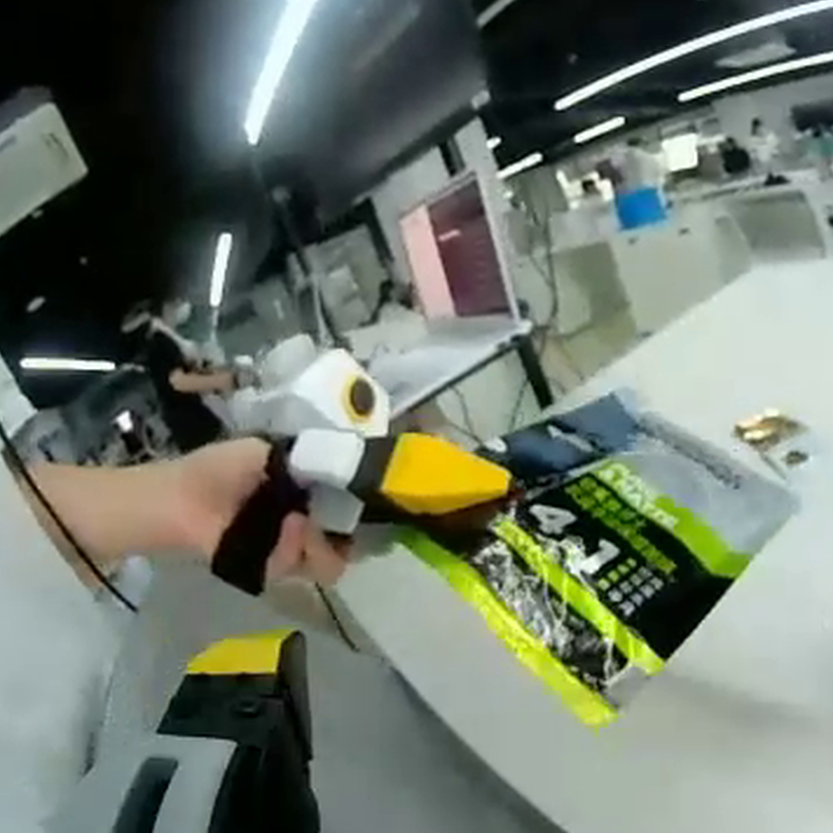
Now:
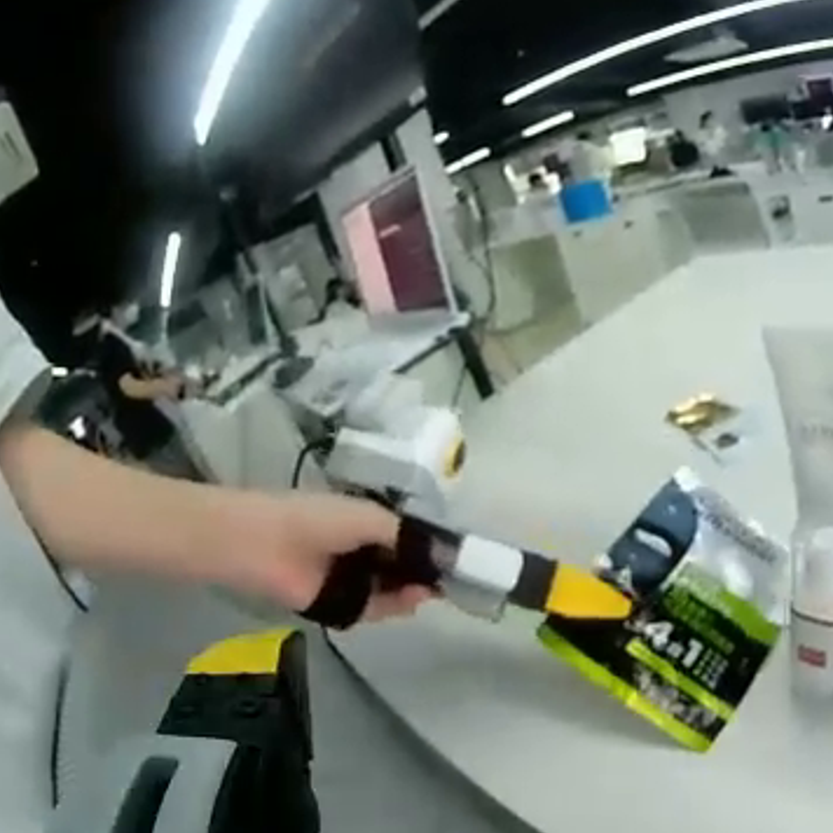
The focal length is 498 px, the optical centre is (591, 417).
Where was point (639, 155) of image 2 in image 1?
[692, 161]
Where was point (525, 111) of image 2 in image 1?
[576, 116]
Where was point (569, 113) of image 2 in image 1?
[620, 119]
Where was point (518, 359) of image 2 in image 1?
[579, 366]
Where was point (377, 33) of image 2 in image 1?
[438, 34]
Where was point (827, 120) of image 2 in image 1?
out of view
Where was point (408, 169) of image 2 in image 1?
[468, 174]
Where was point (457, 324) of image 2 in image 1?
[519, 332]
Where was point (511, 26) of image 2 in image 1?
[561, 32]
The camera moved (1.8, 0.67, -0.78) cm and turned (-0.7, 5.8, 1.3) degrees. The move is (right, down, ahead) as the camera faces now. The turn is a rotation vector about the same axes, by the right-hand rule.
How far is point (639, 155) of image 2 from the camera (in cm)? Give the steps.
Same point in image 1: (692, 161)
Lens distortion: too large to triangulate
Depth by eye: about 495.1 cm
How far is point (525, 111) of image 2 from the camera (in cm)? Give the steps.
Same point in image 1: (576, 116)
Lens distortion: too large to triangulate
Depth by eye: about 474.5 cm
